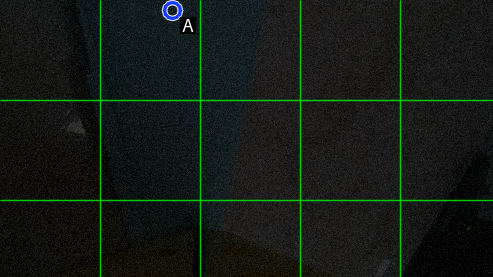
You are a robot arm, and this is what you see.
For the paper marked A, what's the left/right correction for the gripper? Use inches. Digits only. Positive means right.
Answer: -0.2
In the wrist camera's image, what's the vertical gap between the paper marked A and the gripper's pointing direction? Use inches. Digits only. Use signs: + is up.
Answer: +2.2
